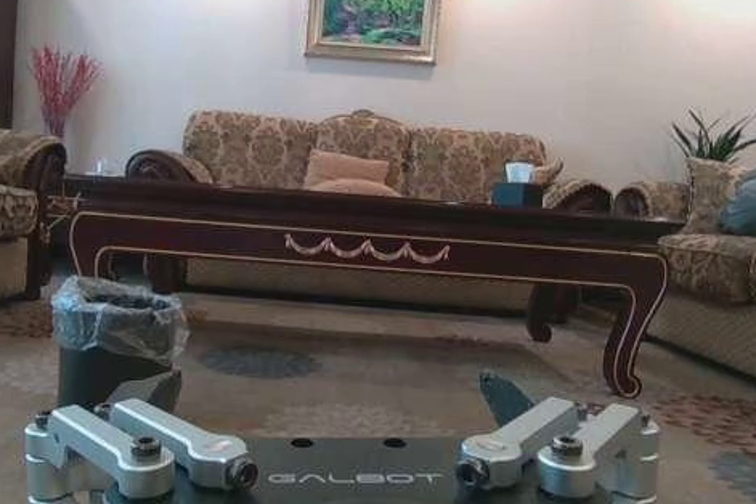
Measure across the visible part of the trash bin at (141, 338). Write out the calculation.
Actual span ≈ 23.8 cm
Opposite edges: (59, 344), (187, 335)
Span in pixels = sqrt((187 - 59)^2 + (344 - 335)^2) = 128 px
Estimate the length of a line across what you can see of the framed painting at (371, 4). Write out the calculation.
Actual span ≈ 77.8 cm
Opposite edges: (310, 0), (438, 9)
Span in pixels = sqrt((438 - 310)^2 + (9 - 0)^2) = 128 px
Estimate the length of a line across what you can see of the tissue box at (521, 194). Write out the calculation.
Actual span ≈ 16.3 cm
Opposite edges: (493, 194), (543, 194)
Span in pixels = 543 - 493 = 50 px
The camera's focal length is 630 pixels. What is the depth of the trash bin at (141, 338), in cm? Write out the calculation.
Distance = focal length * actual span / span in pixels = 630 * 23.8 / 128 = 117.1 cm
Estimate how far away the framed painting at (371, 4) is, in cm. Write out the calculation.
Distance = focal length * actual span / span in pixels = 630 * 77.8 / 128 = 382.9 cm
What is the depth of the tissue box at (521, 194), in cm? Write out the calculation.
Distance = focal length * actual span / span in pixels = 630 * 16.3 / 50 = 205.4 cm
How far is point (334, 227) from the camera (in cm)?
175.4
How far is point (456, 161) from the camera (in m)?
3.52
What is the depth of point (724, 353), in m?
2.08
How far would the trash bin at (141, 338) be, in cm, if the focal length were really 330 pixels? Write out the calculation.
Distance = focal length * actual span / span in pixels = 330 * 23.8 / 128 = 61.4 cm
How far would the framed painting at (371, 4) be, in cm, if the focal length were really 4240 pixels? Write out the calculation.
Distance = focal length * actual span / span in pixels = 4240 * 77.8 / 128 = 2577.1 cm
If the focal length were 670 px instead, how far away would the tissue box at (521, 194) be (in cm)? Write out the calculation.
Distance = focal length * actual span / span in pixels = 670 * 16.3 / 50 = 218.4 cm
